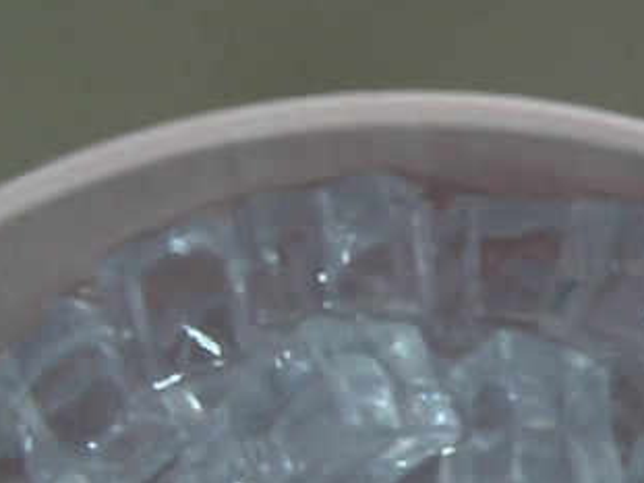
Q1. how far away is the spot at pixel column 282, row 73 from the spot at pixel column 549, row 322
[1] 3 in
[2] 7 in
[3] 13 in
A1. [1]

Q2. Need to know if the spot at pixel column 46, row 202 is further from the camera than the spot at pixel column 193, row 403.
[1] No
[2] Yes
A2. [1]

Q3. Determine the distance from the spot at pixel column 224, row 102 to the spot at pixel column 574, row 36.
[1] 3 in
[2] 2 in
A3. [1]

Q4. Which of the spot at pixel column 282, row 73 and the spot at pixel column 630, row 141 is at the front, depth-wise?
[1] the spot at pixel column 282, row 73
[2] the spot at pixel column 630, row 141
A4. [2]

Q5. Which one is closer to the lens, the spot at pixel column 549, row 322 or the spot at pixel column 224, row 102, in this image?
[1] the spot at pixel column 549, row 322
[2] the spot at pixel column 224, row 102
A5. [1]

Q6. please estimate depth for the spot at pixel column 574, row 36
[1] 7 in
[2] 11 in
A6. [1]

